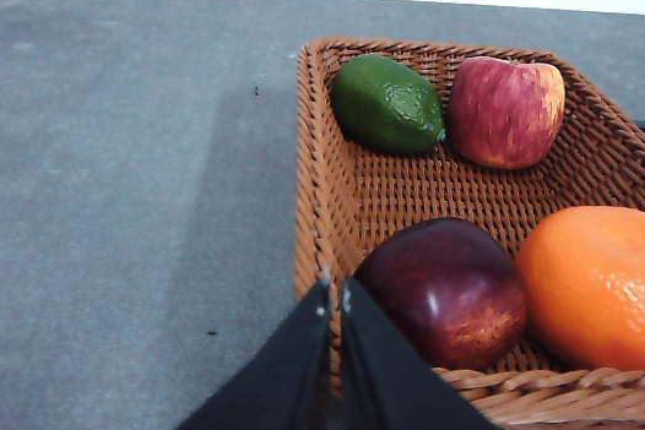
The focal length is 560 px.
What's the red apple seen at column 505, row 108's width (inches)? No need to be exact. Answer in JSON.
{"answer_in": 3}

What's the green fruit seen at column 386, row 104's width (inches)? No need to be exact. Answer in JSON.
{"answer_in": 2}

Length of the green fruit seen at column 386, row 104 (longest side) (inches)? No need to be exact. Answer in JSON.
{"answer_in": 3}

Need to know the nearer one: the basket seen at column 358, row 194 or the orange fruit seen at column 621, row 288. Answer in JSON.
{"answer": "orange fruit"}

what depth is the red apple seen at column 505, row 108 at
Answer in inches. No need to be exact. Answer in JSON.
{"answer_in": 13}

